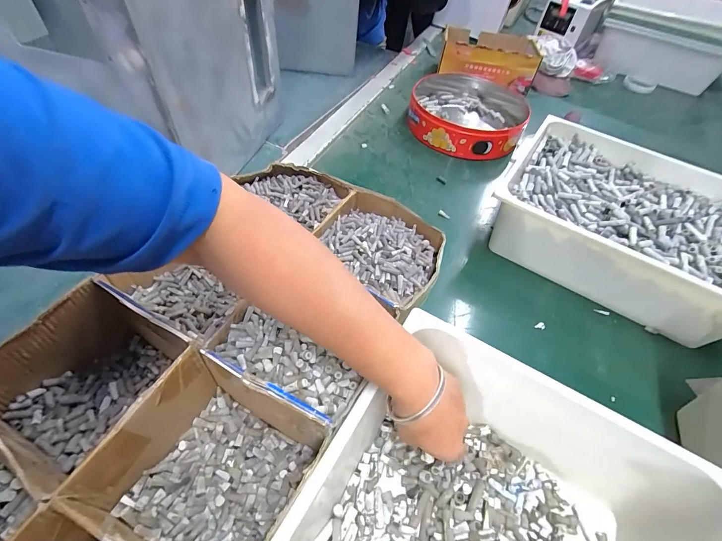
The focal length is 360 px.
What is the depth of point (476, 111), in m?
0.763
